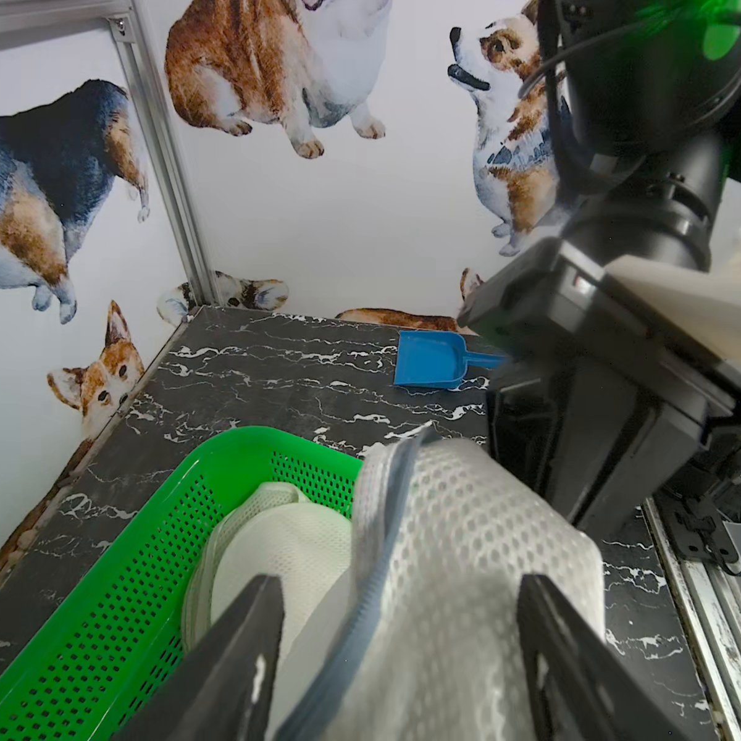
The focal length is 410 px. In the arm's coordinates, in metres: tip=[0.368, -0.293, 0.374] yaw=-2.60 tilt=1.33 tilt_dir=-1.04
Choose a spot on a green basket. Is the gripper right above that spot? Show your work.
Green basket: at (101, 654)
Going straight down, the gripper lands: below the image
Error right in the image ≈ -0.235 m
Error up in the image ≈ 0.074 m
Image right, in the arm's axes = (cos(yaw), sin(yaw)) = (cos(-2.60), sin(-2.60)) = (-0.857, -0.516)
Image up, in the arm's axes = (-sin(yaw), cos(yaw)) = (0.516, -0.857)
Move = error right × image right + error up × image up = -0.235 × (-0.857, -0.516) + 0.074 × (0.516, -0.857) = (0.240, 0.058) m
New position = tip + move = (0.368, -0.293) + (0.240, 0.058) = (0.608, -0.235) m
Length of the move = √(0.240² + 0.058²) = 0.247 m
Lined up (within 0.02 m)? 0.247 ≥ 0.02, so no
